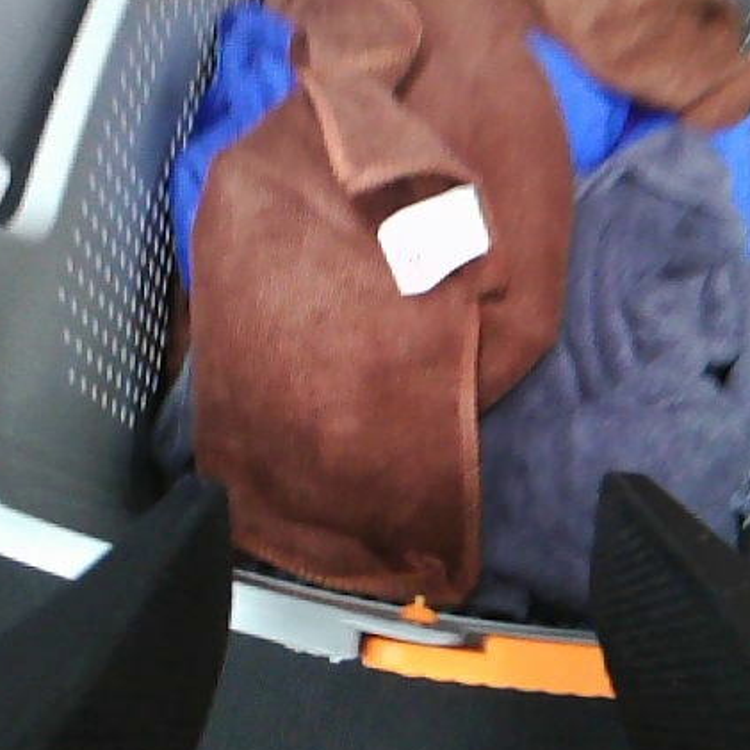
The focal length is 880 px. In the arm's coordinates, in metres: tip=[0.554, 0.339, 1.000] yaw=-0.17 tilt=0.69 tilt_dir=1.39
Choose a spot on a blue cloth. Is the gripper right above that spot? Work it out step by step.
Blue cloth: pixel (243, 89)
Going straight down, the gripper lands at: (389, 574)
Gap right in the image ≈ -0.066 m
Gap up in the image ≈ 0.200 m
Image right, in the arm's axes = (cos(yaw), sin(yaw)) = (cos(-0.17), sin(-0.17)) = (0.986, -0.169)
Image up, in the arm's axes = (-sin(yaw), cos(yaw)) = (0.169, 0.986)
Move = gap right * image right + gap up * image up = -0.066 * (0.986, -0.169) + 0.200 * (0.169, 0.986) = (-0.031, 0.208) m
New position = tip + move = (0.554, 0.339) + (-0.031, 0.208) = (0.523, 0.547) m
Distance to move = sqrt((-0.031)^2 + 0.208^2) = 0.210 m
Lined up (within 0.02 m)? 0.210 >= 0.02, so no
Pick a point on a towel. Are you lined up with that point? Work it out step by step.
Towel: pixel (360, 330)
Going straight down, the gripper lands at: (389, 574)
Gap right in the image ≈ -0.011 m
Gap up in the image ≈ 0.081 m
Image right, in the arm's axes = (cos(yaw), sin(yaw)) = (cos(-0.17), sin(-0.17)) = (0.986, -0.169)
Image up, in the arm's axes = (-sin(yaw), cos(yaw)) = (0.169, 0.986)
Move = gap right * image right + gap up * image up = -0.011 * (0.986, -0.169) + 0.081 * (0.169, 0.986) = (0.003, 0.082) m
New position = tip + move = (0.554, 0.339) + (0.003, 0.082) = (0.557, 0.421) m
Distance to move = sqrt(0.003^2 + 0.082^2) = 0.082 m
Lined up (within 0.02 m)? 0.082 >= 0.02, so no
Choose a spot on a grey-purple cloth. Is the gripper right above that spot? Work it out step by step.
Grey-purple cloth: pixel (644, 383)
Going straight down, the gripper lands at: (389, 574)
Gap right in the image ≈ 0.092 m
Gap up in the image ≈ 0.069 m
Image right, in the arm's axes = (cos(yaw), sin(yaw)) = (cos(-0.17), sin(-0.17)) = (0.986, -0.169)
Image up, in the arm's axes = (-sin(yaw), cos(yaw)) = (0.169, 0.986)
Move = gap right * image right + gap up * image up = 0.092 * (0.986, -0.169) + 0.069 * (0.169, 0.986) = (0.102, 0.052) m
New position = tip + move = (0.554, 0.339) + (0.102, 0.052) = (0.656, 0.391) m
Distance to move = sqrt(0.102^2 + 0.052^2) = 0.114 m
Lined up (within 0.02 m)? 0.114 >= 0.02, so no
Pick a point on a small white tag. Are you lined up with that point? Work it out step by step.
Small white tag: pixel (433, 241)
Going straight down, the gripper lands at: (389, 574)
Gap right in the image ≈ 0.012 m
Gap up in the image ≈ 0.106 m
Image right, in the arm's axes = (cos(yaw), sin(yaw)) = (cos(-0.17), sin(-0.17)) = (0.986, -0.169)
Image up, in the arm's axes = (-sin(yaw), cos(yaw)) = (0.169, 0.986)
Move = gap right * image right + gap up * image up = 0.012 * (0.986, -0.169) + 0.106 * (0.169, 0.986) = (0.030, 0.102) m
New position = tip + move = (0.554, 0.339) + (0.030, 0.102) = (0.584, 0.441) m
Distance to move = sqrt(0.030^2 + 0.102^2) = 0.106 m
Lined up (within 0.02 m)? 0.106 >= 0.02, so no
